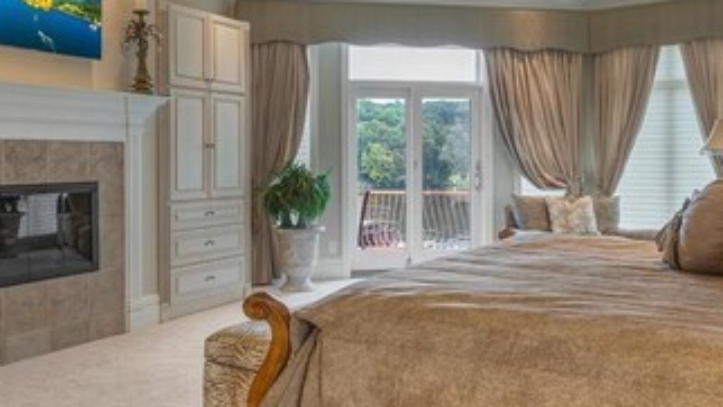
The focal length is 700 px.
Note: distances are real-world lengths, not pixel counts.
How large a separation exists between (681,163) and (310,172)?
10.9 feet

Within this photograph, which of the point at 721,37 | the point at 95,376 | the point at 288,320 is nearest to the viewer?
the point at 288,320

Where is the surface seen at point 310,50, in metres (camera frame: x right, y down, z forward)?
(-0.49, -1.44, 6.54)

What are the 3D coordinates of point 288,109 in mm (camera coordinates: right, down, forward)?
(-664, -844, 6197)

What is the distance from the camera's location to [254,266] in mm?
6168

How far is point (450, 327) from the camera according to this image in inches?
65.8

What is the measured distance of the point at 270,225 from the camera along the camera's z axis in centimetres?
617

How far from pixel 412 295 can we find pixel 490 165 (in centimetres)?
520

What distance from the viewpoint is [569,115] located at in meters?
6.72

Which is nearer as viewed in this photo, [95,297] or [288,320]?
[288,320]

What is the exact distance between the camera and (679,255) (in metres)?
2.49

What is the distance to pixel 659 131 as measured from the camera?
656cm

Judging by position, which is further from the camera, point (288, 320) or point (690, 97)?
point (690, 97)

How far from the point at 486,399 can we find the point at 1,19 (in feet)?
11.2

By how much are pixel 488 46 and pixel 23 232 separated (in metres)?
4.46

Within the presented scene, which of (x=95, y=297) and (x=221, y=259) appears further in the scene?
(x=221, y=259)

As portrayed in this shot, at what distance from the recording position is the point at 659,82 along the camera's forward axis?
21.5 feet

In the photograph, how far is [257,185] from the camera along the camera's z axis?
6.16m

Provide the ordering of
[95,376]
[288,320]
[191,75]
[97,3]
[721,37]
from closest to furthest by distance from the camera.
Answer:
[288,320] < [95,376] < [97,3] < [191,75] < [721,37]

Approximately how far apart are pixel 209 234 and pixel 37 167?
1715 millimetres

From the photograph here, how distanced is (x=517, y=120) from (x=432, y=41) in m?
1.09

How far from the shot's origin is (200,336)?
14.7 ft

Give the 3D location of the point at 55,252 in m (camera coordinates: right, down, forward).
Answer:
(-1.83, 0.29, 4.05)
